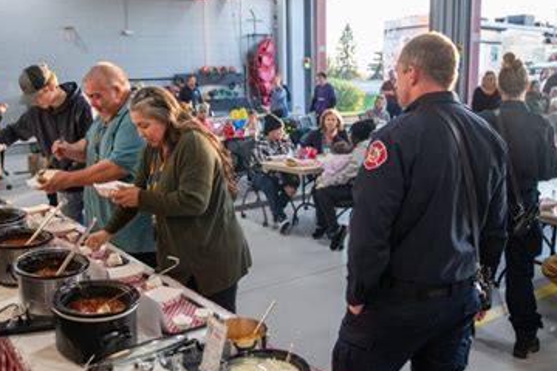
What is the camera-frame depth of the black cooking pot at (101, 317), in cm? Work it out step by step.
Edge pixels: (53, 319), (137, 319)
Real size parallel to the image plane ≈ 20.1 cm
Apparent size = 137 − 53 = 84 px
Focal length ≈ 550 px
Depth = focal length × real size ÷ apparent size = 550 × 20.1 ÷ 84 = 131.6 cm
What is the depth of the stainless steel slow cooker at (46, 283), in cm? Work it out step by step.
Edge pixels: (13, 266), (89, 266)
Real size parallel to the image plane ≈ 21.7 cm
Apparent size = 89 − 13 = 76 px
Depth = focal length × real size ÷ apparent size = 550 × 21.7 ÷ 76 = 157.0 cm
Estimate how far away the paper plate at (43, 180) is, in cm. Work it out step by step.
Edge pixels: (32, 187), (57, 169)
Real size parallel to the image plane ≈ 14.3 cm
Apparent size = √((57 − 32)² + (187 − 169)²) = 31 px
Depth = focal length × real size ÷ apparent size = 550 × 14.3 ÷ 31 = 253.7 cm
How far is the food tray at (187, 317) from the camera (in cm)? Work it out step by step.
Edge pixels: (161, 314), (207, 314)
Real size parallel to the image plane ≈ 13.7 cm
Apparent size = 207 − 161 = 46 px
Depth = focal length × real size ÷ apparent size = 550 × 13.7 ÷ 46 = 163.8 cm
